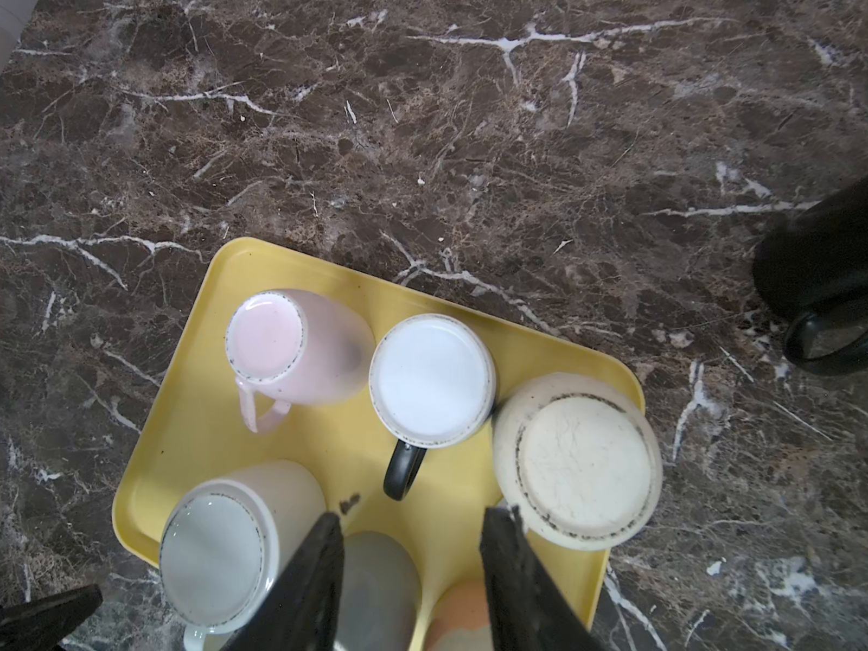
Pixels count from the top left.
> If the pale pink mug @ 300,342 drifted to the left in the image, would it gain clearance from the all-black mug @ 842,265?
yes
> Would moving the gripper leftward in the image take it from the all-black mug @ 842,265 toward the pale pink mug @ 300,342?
yes
